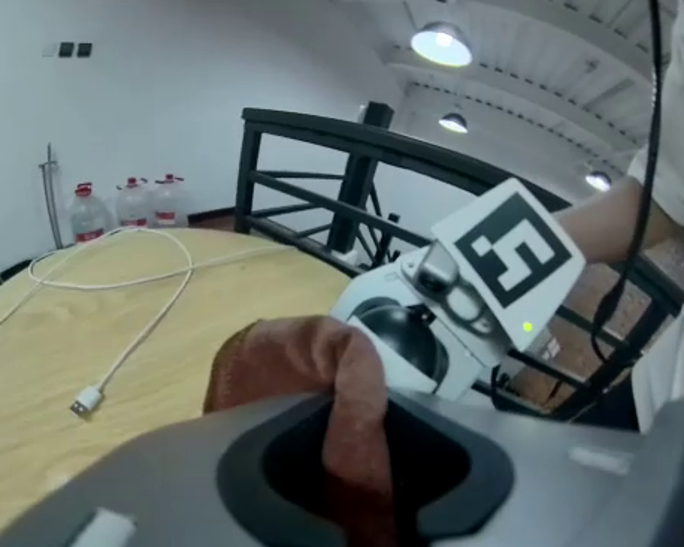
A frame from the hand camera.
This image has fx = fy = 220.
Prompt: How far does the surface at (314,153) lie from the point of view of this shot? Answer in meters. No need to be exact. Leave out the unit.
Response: 2.46

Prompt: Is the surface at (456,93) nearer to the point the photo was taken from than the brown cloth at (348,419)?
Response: No

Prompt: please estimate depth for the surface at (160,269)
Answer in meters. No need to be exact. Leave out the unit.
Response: 0.25

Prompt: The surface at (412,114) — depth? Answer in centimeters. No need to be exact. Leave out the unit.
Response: 362

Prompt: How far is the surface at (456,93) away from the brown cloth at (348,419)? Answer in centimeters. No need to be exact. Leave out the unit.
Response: 485

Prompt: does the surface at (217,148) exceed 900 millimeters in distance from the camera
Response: Yes

